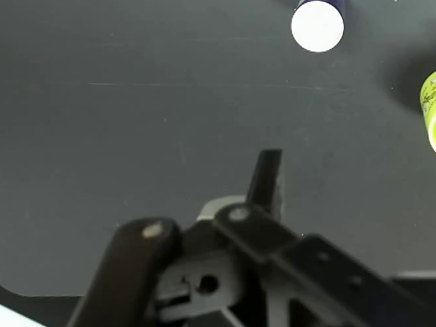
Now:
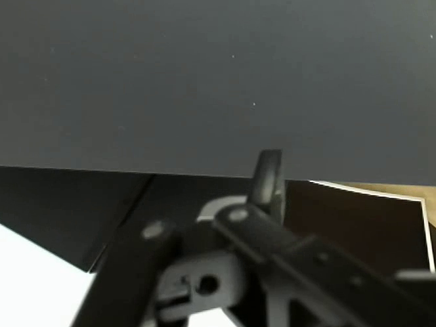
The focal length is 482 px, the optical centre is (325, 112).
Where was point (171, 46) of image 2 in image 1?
[228, 193]
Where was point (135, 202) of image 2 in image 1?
hidden
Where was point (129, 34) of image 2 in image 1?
[192, 186]
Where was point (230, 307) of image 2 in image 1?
on the gripper
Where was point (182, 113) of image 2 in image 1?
hidden
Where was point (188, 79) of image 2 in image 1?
hidden
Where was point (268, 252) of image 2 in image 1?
on the gripper
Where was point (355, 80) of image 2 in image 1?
[390, 212]
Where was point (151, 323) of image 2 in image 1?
on the gripper
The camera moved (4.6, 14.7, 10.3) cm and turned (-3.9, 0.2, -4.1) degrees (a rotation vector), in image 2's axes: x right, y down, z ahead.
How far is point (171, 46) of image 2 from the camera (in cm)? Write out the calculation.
Same point in image 1: (228, 193)
Lens distortion: small
With the camera's turn undone = (228, 193) rotated by (3.9, -0.2, 4.1) degrees = (223, 153)
Parallax in y = 153 − 46 = 107 px
Pixels from centre = 153 − 112 = 41 px
Depth = (focal length × move down − pixels from centre × move ahead) ÷ parallax = (482 × 14.7 − 41 × 10.3) ÷ 107 = (7085.4 − 422.3) ÷ 107 = 6663.1 ÷ 107 = 62.3 cm
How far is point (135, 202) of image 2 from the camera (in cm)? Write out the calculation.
Same point in image 1: hidden, so can't triangulate
Estimated depth ≈ 118.3 cm
